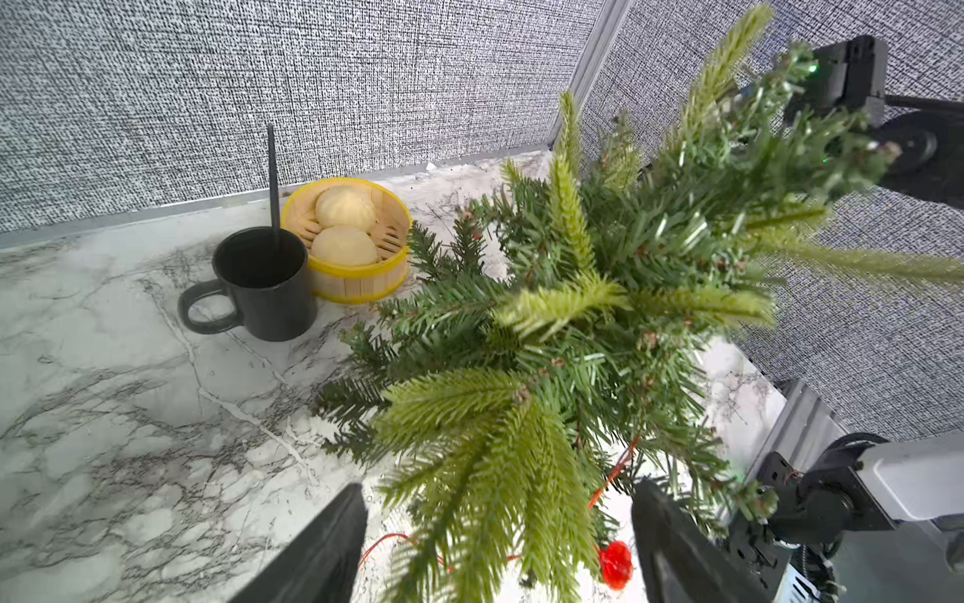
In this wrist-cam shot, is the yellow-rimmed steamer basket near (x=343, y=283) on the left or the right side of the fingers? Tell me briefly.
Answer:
The answer is left.
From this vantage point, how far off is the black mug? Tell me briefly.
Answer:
Estimated at 36.5 centimetres.
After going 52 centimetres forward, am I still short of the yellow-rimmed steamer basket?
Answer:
no
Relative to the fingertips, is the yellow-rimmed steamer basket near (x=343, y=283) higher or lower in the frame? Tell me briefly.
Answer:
In the frame, the yellow-rimmed steamer basket near (x=343, y=283) appears higher than the fingertips.
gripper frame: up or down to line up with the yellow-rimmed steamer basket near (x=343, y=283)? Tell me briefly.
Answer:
It's down.
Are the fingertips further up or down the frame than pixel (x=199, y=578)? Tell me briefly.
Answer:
The fingertips are further up in the frame.
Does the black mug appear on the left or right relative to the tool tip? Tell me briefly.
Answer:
For the black mug, it's left.
